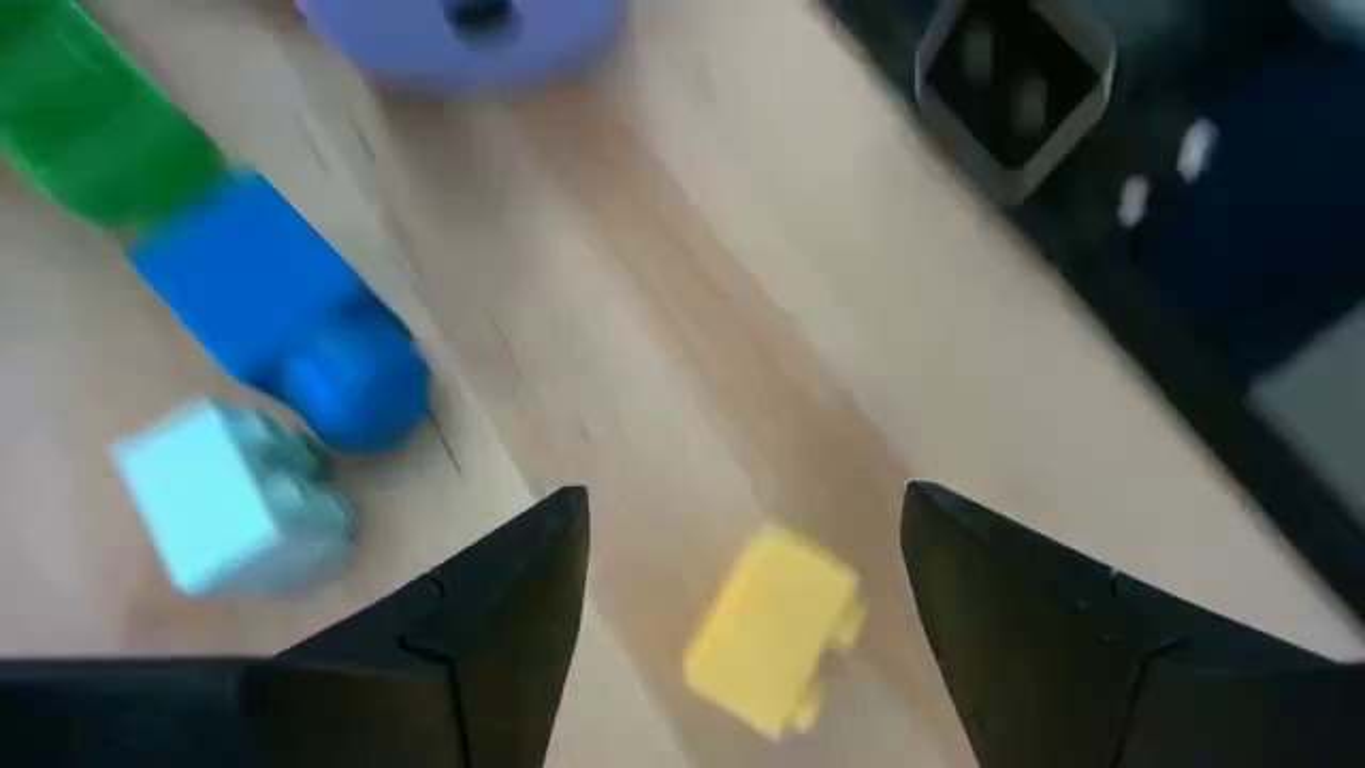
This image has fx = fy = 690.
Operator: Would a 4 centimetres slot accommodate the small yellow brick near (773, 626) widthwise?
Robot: Yes.
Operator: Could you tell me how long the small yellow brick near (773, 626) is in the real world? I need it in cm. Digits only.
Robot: 3.2
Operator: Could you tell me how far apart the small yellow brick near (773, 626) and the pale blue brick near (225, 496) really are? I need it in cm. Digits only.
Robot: 10.2
